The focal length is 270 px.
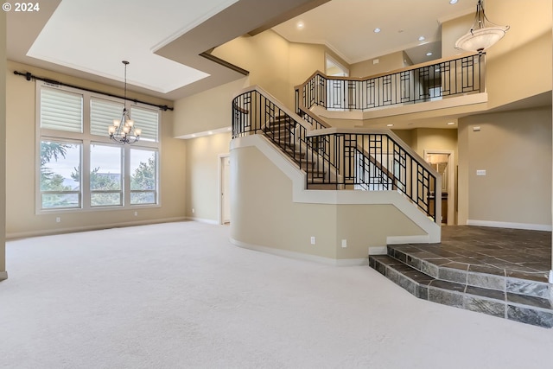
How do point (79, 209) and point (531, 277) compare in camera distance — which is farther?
point (79, 209)

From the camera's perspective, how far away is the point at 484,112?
6141mm

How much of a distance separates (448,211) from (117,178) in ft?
33.6

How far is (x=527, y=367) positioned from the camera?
6.25ft

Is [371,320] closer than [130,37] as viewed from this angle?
Yes

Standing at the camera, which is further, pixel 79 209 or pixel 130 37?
pixel 79 209

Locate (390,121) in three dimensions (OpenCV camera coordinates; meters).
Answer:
(3.18, -1.75, 7.45)

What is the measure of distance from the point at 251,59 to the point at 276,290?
613 centimetres

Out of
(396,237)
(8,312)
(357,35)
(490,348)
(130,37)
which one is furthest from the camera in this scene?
(357,35)

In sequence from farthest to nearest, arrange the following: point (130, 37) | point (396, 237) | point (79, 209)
1. point (79, 209)
2. point (130, 37)
3. point (396, 237)

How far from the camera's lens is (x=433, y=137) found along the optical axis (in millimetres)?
8422

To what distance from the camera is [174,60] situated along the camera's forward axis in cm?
627

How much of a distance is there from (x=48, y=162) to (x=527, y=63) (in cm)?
1071

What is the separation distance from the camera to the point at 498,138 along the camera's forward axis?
610cm

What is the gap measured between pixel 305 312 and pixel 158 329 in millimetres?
1381

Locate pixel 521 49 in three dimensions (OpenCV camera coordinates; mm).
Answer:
(4651, -2559, 5090)

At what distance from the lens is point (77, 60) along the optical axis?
6.41 meters

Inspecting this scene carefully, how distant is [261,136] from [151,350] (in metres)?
3.81

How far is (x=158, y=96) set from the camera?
882 centimetres

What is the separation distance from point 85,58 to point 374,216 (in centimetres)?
731

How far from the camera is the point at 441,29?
774cm

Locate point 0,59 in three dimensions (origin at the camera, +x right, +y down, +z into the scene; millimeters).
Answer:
(-3689, -1674, 3582)

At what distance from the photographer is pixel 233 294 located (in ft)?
10.4
